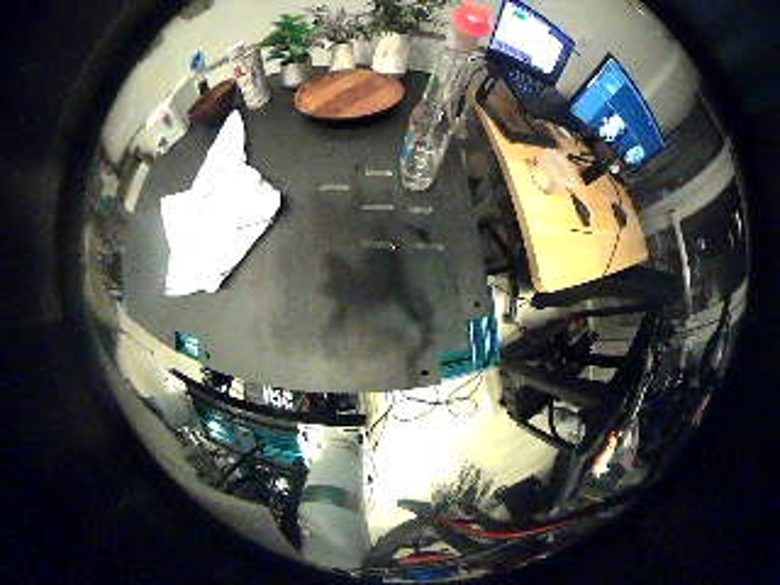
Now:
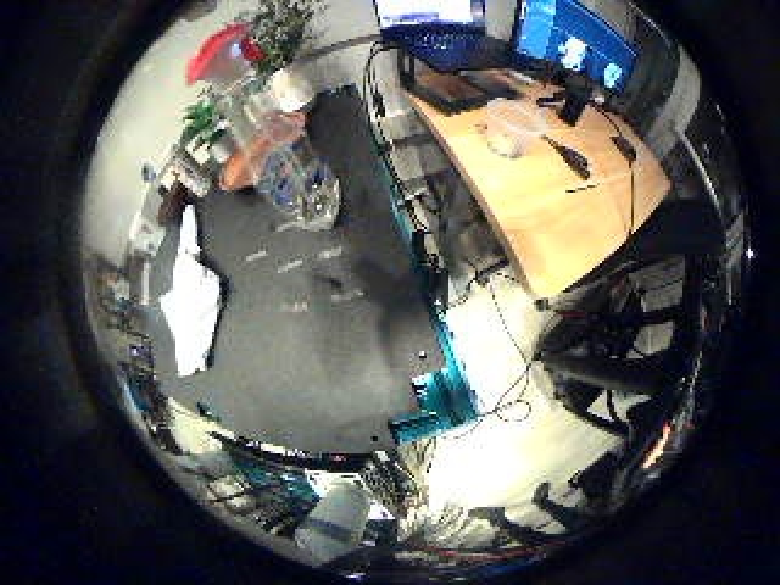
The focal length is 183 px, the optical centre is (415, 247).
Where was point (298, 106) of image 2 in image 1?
[390, 71]
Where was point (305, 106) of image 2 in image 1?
[397, 74]
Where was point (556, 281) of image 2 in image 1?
[554, 283]
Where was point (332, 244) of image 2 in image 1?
[424, 204]
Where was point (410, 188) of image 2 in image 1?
hidden
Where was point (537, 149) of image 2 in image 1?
[561, 193]
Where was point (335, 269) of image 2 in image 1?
[422, 223]
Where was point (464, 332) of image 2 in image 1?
hidden
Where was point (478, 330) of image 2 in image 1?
hidden
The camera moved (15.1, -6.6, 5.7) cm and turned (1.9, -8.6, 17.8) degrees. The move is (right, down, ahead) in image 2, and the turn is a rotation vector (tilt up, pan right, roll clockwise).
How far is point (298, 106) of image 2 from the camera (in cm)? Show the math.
Same point in image 1: (390, 71)
Lens distortion: too large to triangulate
Estimated depth ≈ 34.7 cm
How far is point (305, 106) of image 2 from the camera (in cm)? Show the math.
Same point in image 1: (397, 74)
Lens distortion: too large to triangulate
Estimated depth ≈ 36.2 cm
